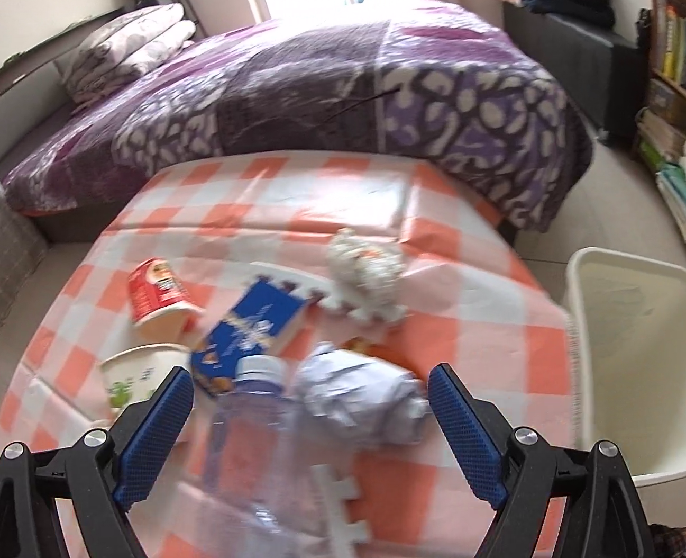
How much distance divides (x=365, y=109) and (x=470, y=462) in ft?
1.408

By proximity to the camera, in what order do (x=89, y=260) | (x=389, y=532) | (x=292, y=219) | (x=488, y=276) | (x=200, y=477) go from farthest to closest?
(x=89, y=260) → (x=292, y=219) → (x=488, y=276) → (x=200, y=477) → (x=389, y=532)

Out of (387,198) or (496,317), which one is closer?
(496,317)

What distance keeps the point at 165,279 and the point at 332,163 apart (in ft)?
0.815

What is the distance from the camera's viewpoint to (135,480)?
2.29 inches

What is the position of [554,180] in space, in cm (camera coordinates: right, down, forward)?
(30.4, -13.8, 37.8)

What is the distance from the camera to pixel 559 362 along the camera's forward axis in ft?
0.665

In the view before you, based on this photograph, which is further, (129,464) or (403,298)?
(403,298)

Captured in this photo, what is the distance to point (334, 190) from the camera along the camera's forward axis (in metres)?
0.355

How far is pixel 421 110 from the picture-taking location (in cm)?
38.3

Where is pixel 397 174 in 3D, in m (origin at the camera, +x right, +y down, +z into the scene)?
(0.066, -0.122, 0.369)

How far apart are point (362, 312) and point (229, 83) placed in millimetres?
474

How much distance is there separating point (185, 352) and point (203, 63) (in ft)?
3.048

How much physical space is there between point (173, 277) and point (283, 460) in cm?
19.4

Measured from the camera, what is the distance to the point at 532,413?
0.185 meters

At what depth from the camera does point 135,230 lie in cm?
37.9

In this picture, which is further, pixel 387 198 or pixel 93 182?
pixel 93 182

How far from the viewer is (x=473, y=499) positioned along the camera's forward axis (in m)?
0.160

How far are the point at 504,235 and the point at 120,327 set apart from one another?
0.604 meters

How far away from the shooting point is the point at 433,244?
0.294m

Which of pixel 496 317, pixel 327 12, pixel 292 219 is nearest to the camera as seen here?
pixel 496 317

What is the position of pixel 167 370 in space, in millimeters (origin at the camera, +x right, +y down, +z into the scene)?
(-132, 70, 215)

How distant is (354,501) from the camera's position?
172 mm
